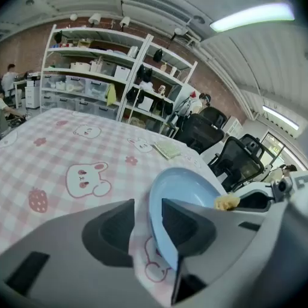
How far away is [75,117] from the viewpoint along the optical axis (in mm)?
265

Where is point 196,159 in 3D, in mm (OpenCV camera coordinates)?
(218, 29, 448)

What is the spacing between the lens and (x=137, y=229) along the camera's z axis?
0.12 m

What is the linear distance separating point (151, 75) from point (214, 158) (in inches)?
67.77

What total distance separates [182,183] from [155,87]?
2368 millimetres

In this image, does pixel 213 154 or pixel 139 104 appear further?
pixel 213 154

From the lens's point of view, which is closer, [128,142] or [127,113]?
[128,142]

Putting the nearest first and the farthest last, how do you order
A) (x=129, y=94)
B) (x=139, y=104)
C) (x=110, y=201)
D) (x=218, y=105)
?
(x=110, y=201) < (x=129, y=94) < (x=139, y=104) < (x=218, y=105)

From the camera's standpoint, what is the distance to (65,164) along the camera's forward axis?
131 mm

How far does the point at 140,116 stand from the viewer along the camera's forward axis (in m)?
2.18

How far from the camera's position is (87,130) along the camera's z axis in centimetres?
24.2

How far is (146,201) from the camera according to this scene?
0.16 meters

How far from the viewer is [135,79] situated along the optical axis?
1373 millimetres

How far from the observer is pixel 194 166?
37.9cm

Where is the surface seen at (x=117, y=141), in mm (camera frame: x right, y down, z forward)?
(-115, -39, 267)

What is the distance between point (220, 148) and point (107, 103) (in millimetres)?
3287

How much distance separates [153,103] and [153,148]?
1.90m
